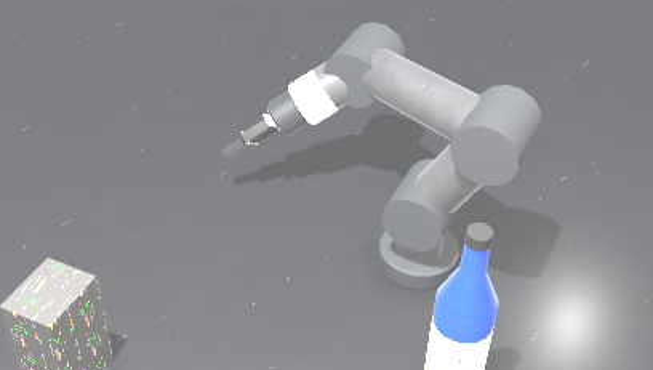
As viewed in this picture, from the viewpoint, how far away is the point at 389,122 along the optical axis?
1684mm

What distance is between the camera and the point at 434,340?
3.746ft

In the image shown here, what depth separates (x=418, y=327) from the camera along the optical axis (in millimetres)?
1322

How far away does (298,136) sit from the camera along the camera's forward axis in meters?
1.645

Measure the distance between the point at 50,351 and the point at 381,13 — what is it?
110.4cm

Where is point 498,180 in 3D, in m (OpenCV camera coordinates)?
(0.222, -0.006, 1.189)

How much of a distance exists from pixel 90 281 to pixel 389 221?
423 mm

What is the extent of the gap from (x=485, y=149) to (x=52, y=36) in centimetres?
104.8

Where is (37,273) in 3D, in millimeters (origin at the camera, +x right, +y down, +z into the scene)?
(-357, 109, 1160)

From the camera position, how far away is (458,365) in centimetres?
113.9

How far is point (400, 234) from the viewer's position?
1.330m

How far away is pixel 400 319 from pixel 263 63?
68.6cm

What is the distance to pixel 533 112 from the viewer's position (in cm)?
120.3

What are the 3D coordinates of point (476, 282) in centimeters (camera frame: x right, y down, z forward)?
(17.4, 11.3, 107.0)

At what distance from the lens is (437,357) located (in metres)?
1.150

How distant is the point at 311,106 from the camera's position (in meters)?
1.412

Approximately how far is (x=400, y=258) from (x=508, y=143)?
30.2 cm
